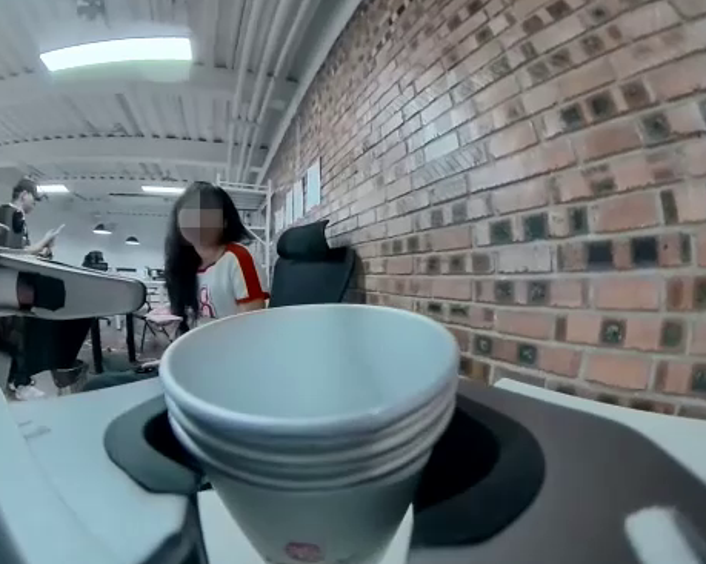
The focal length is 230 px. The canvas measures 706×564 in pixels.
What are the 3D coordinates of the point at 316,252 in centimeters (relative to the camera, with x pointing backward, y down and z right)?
(-90.4, -11.6, -14.6)

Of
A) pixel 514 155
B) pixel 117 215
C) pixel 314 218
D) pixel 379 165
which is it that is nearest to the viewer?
pixel 514 155

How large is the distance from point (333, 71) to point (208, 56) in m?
1.386

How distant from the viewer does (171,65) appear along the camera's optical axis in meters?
1.100

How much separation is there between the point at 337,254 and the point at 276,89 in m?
1.963

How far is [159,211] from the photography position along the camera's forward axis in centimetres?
304.9

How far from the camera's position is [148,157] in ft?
7.104

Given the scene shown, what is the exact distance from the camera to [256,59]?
128.2 centimetres

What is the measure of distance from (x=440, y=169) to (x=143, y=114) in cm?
337.5

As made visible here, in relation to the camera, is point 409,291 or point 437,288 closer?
point 437,288

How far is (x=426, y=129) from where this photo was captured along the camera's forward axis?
0.543 meters

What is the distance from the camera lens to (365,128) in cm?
78.2

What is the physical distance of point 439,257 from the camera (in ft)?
1.840

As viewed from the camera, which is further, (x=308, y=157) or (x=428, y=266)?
(x=308, y=157)

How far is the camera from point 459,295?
0.517 m

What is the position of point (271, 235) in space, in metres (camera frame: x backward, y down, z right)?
(-2.252, -0.473, -0.841)

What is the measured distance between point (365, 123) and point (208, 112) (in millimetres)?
2536
